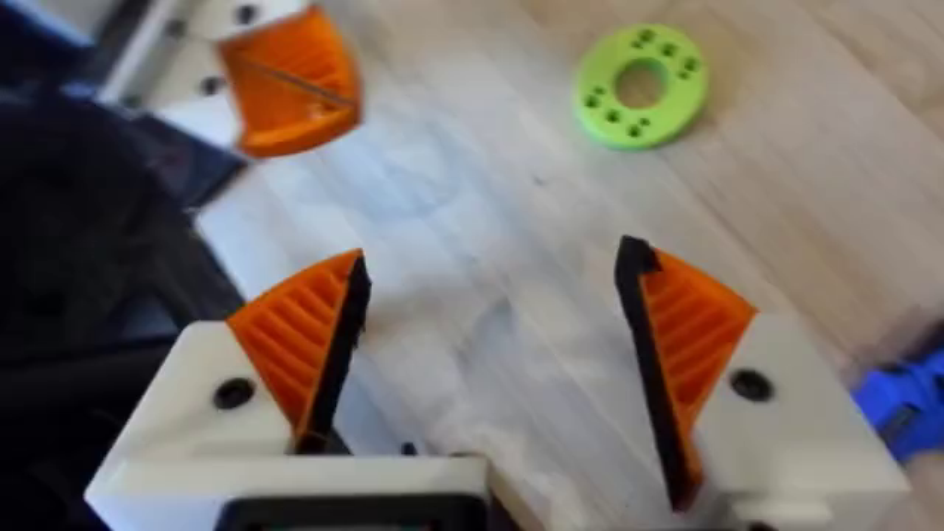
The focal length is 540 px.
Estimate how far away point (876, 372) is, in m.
0.33
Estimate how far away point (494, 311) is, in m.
0.41
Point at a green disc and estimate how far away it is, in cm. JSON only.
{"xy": [651, 44], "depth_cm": 39.0}
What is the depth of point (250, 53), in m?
0.25
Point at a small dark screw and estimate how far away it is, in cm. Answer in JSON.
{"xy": [752, 385], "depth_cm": 12.7}
